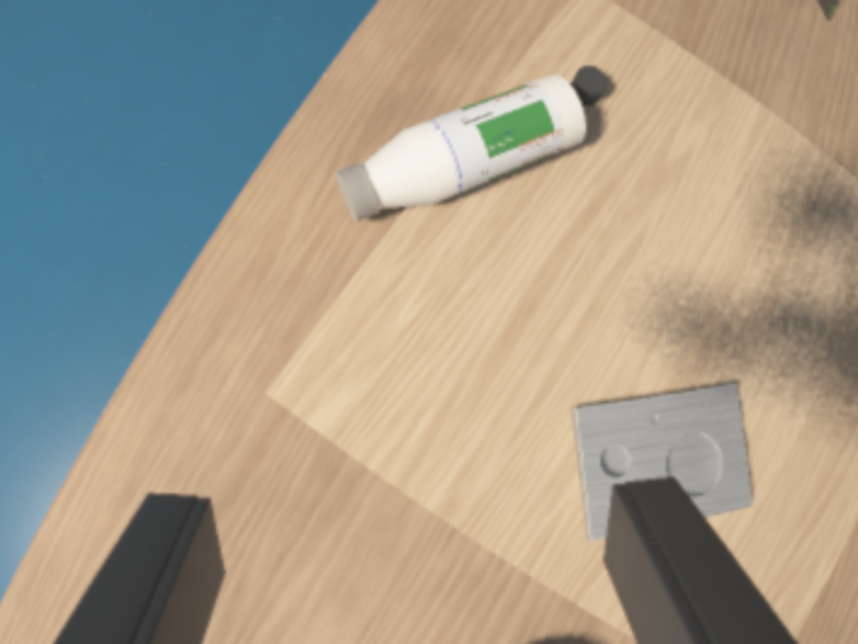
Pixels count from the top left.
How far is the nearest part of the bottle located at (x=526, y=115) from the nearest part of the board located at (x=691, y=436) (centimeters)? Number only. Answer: 13.4
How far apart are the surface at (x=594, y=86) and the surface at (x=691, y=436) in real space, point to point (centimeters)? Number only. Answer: 21.8
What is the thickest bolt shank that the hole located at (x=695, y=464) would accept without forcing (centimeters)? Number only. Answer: 3.7
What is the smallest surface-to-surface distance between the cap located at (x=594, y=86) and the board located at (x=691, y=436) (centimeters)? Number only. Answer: 18.5
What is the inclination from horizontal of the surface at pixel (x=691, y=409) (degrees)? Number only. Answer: 0
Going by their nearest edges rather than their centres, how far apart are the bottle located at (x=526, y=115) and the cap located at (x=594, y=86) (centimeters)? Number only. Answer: 2.0
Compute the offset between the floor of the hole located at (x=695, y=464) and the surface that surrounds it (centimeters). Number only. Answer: 0.6
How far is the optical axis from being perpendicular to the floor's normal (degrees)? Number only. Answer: 78
